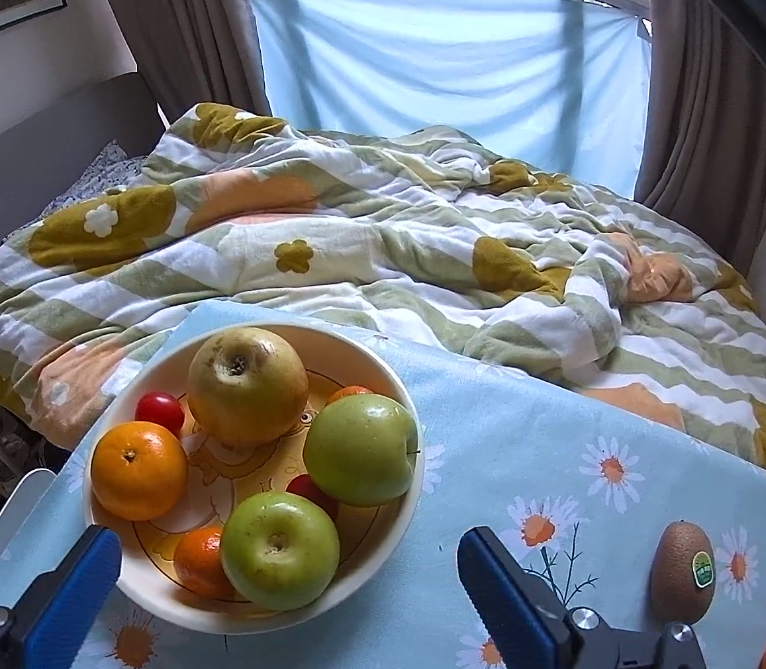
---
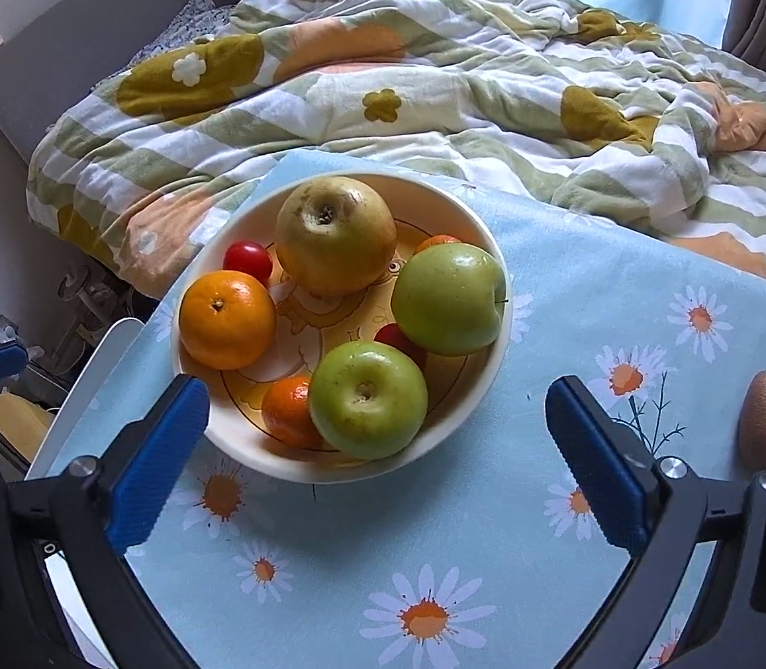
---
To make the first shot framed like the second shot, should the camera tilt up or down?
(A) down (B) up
(A)
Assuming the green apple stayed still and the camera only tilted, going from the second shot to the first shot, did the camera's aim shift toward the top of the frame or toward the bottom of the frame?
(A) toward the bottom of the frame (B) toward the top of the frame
(B)
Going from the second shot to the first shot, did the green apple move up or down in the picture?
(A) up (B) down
(B)
